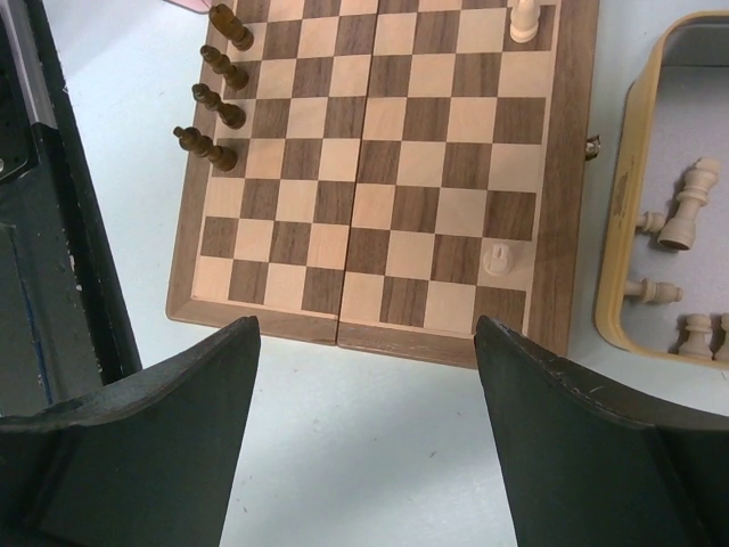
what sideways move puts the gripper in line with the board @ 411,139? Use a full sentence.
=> Measured left/right from the fingertips, the board @ 411,139 sits 29 mm to the right.
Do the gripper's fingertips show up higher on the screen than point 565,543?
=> Yes.
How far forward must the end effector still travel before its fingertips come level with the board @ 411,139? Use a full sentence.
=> Along the tool axis, the board @ 411,139 sits beyond the tool tip by 176 mm.
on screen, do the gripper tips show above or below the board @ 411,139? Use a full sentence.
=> In the camera image, the gripper tips are below the board @ 411,139.
